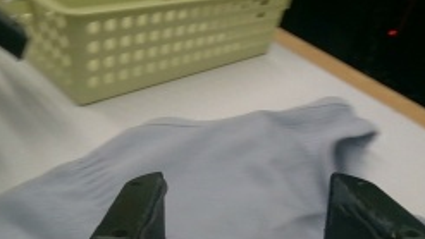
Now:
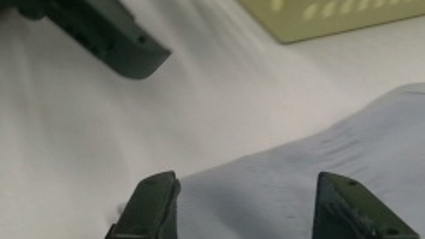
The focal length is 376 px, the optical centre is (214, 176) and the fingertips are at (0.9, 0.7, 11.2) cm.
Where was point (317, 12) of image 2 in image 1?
[100, 81]
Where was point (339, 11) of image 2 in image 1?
[119, 78]
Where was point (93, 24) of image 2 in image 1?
out of view
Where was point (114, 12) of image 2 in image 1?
out of view
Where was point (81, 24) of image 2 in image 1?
out of view
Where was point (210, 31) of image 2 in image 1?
[23, 103]
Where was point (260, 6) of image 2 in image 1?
[61, 81]
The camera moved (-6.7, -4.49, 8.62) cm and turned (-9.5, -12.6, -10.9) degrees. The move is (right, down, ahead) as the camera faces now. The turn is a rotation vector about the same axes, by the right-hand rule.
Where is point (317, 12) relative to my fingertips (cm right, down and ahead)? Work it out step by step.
Same point in image 1: (100, 81)
Lens distortion: small
Without the rotation = (100, 81) rotated by (9.5, 12.6, 10.9) degrees = (208, 3)
Parallax in x = 208 - 317 = -109 px
Pixels from centre = 208 - 214 = -6 px
Depth = (focal length × move right - pixels from centre × move ahead) / parallax = (376 × (-6.7) - (-6) × 8.62) / (-109) = (-2519.2 - (-51.72)) / (-109) = -2467.48 / (-109) = 22.6 cm
Right of the camera = (x - centre x) × depth / focal length = (317 - 214) × 22.6 / 376 = 6.2 cm
Down from the camera = (y - centre y) × depth / focal length = (12 - 176) × 22.6 / 376 = -9.9 cm
From the fingertips = (right, down, depth) - fingertips = (6.2, -9.9, 22.6) - (0.9, 0.7, 11.2) = (5.3, -10.6, 11.4) cm
If I closed now, would that point be between the fingertips? no
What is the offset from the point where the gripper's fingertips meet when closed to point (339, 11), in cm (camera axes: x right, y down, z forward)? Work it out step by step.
Same point in image 1: (119, 78)
Lens distortion: small
Without the rotation = (119, 78) rotated by (9.5, 12.6, 10.9) degrees = (227, 2)
Parallax in x = 227 - 339 = -112 px
Pixels from centre = 227 - 214 = 13 px
Depth = (focal length × move right - pixels from centre × move ahead) / parallax = (376 × (-6.7) - 13 × 8.62) / (-112) = (-2519.2 - 112.06) / (-112) = -2631.26 / (-112) = 23.5 cm
Right of the camera ≈ 7.9 cm
Down from the camera ≈ -10.5 cm
From the fingertips = (right, down, depth) - fingertips = (7.9, -10.5, 23.5) - (0.9, 0.7, 11.2) = (7.0, -11.2, 12.3) cm
If I closed now, would that point be between the fingertips? no
